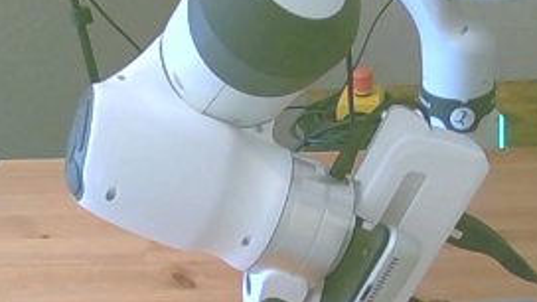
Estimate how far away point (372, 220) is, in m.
0.514
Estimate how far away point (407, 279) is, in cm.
54.2
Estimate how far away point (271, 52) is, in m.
0.424
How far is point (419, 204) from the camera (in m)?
0.515
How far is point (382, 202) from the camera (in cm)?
50.9
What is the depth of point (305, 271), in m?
0.494
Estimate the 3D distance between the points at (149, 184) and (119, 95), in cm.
5.6
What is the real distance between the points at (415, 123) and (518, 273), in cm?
14.8
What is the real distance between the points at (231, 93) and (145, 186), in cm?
7.7
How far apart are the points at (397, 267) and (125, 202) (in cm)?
19.2
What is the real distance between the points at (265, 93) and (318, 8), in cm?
6.5
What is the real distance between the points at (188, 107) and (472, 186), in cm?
19.4
